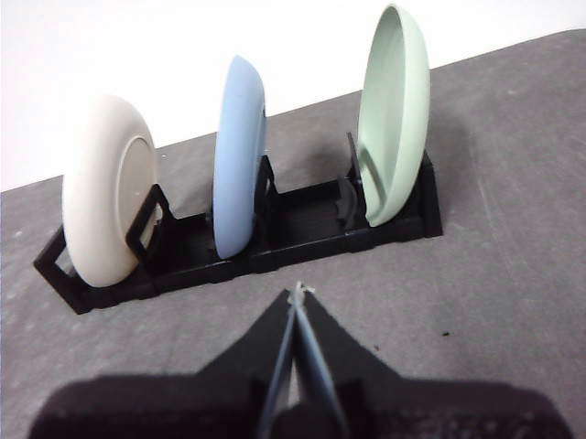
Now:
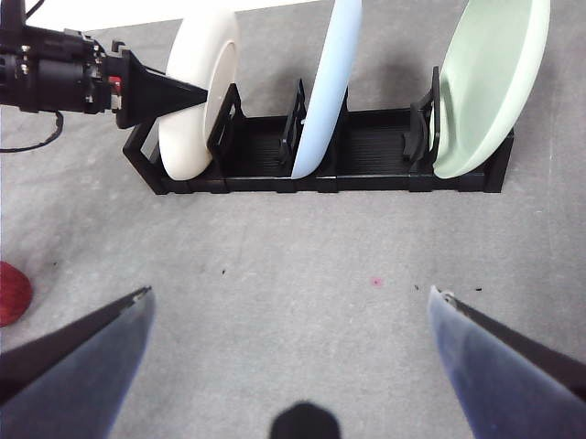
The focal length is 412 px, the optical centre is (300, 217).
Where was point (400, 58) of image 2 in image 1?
[324, 148]
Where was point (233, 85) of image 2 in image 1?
[156, 186]
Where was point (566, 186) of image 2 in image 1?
[506, 215]
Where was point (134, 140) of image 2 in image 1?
[46, 251]
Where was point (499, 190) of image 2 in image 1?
[441, 233]
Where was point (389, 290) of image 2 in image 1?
hidden
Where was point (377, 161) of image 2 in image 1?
[314, 232]
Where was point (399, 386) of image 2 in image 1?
out of view
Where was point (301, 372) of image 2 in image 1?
out of view
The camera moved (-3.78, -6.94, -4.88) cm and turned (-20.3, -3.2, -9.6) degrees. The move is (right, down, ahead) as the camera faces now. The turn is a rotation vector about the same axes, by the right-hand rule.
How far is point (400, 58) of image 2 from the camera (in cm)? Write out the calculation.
Match in image 1: (324, 148)
Lens distortion: small
Corrected for the turn = (324, 148) rotated by (20.3, 3.2, 9.6) degrees = (378, -11)
Disparity in y = -11 - 58 = -69 px
Pixels from centre = -11 - 217 = -228 px
Depth = (focal length * move down - pixels from centre * move ahead) / disparity = (412 * (-6.94) - (-228) * (-4.88)) / (-69) = (-2859.28 - 1112.64) / (-69) = -3971.92 / (-69) = 57.6 cm
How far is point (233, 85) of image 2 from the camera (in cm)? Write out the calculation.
Match in image 1: (156, 186)
Lens distortion: small
Corrected for the turn = (156, 186) rotated by (20.3, 3.2, 9.6) degrees = (188, 6)
Disparity in y = 6 - 85 = -79 px
Pixels from centre = 6 - 217 = -211 px
Depth = (focal length * move down - pixels from centre * move ahead) / disparity = (412 * (-6.94) - (-211) * (-4.88)) / (-79) = (-2859.28 - 1029.68) / (-79) = -3888.96 / (-79) = 49.2 cm
